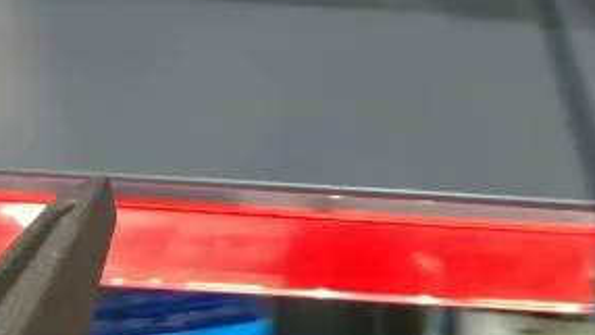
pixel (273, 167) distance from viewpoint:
0.295 meters
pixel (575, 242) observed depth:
0.276 meters
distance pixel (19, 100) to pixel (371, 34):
0.177 meters
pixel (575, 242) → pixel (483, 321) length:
0.224 meters
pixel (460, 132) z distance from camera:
0.312 meters
